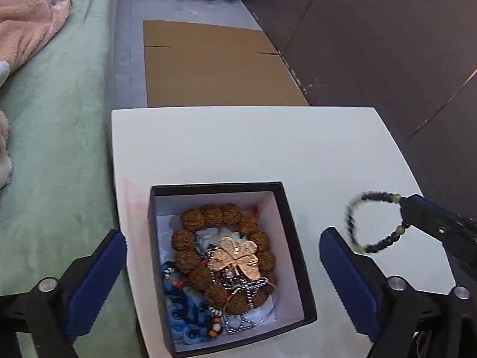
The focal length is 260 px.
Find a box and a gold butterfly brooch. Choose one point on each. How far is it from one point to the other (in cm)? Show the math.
Box: pixel (292, 300), depth ≈ 17.8 cm
Gold butterfly brooch: pixel (232, 254), depth ≈ 19.4 cm
Gap across the image ≈ 6.0 cm
Depth gap = 19.4 − 17.8 = 1.6 cm
Straight-line distance = √(gap across the image² + depth gap²) = √(6.0² + 1.6²) = 6.2 cm
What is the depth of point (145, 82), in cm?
92.4
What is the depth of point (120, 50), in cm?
99.0
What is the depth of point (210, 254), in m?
0.19
